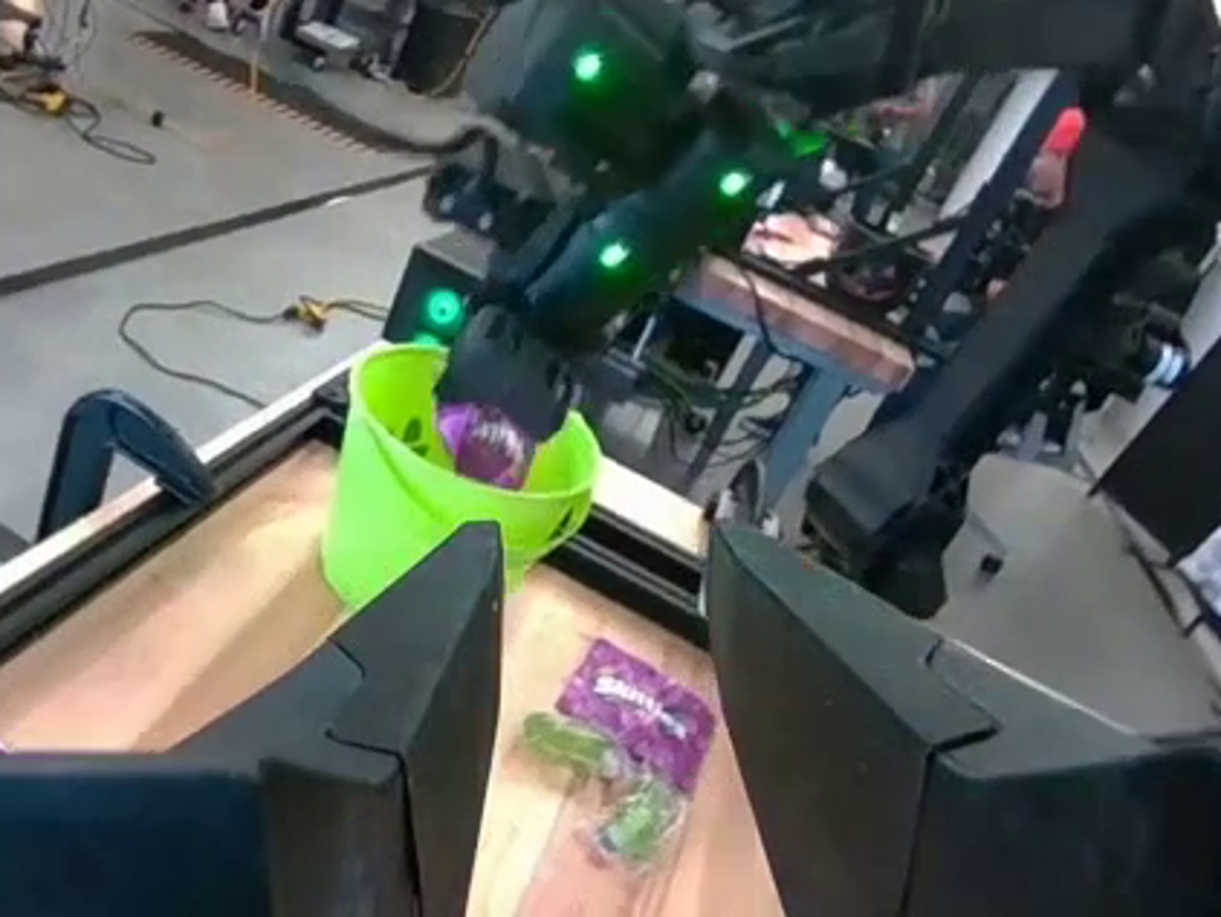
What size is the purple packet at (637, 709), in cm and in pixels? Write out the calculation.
Real size: about 8.4 cm
Edges: (576, 669), (704, 753)
Size in pixels = sqrt((704 - 576)^2 + (753 - 669)^2) = 153 px
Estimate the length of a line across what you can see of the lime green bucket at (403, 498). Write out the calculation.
Real size: about 13.2 cm
Edges: (338, 468), (585, 511)
Size in pixels = sqrt((585 - 338)^2 + (511 - 468)^2) = 251 px
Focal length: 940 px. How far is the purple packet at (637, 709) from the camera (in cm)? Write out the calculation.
Depth = focal length * real size / size in pixels = 940 * 8.4 / 153 = 51.6 cm
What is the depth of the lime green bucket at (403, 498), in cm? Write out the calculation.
Depth = focal length * real size / size in pixels = 940 * 13.2 / 251 = 49.4 cm
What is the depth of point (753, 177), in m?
0.378
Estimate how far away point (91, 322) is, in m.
2.350
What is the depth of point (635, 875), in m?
0.434
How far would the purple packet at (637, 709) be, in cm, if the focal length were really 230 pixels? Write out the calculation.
Depth = focal length * real size / size in pixels = 230 * 8.4 / 153 = 12.6 cm
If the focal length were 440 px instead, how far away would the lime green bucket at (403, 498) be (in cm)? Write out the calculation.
Depth = focal length * real size / size in pixels = 440 * 13.2 / 251 = 23.1 cm
